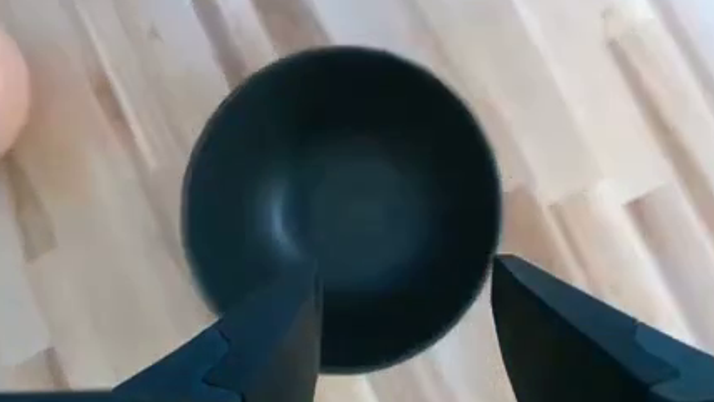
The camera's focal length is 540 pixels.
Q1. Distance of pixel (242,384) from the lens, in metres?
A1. Somewhere near 0.06 metres.

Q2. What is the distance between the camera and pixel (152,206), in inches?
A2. 17 inches from the camera.

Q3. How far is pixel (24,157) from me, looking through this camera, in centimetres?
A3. I'd say 45 centimetres.

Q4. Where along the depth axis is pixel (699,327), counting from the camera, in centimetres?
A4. I'd estimate 38 centimetres.

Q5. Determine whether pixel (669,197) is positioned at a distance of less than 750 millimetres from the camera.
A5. yes

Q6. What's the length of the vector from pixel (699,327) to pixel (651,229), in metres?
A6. About 0.08 metres.

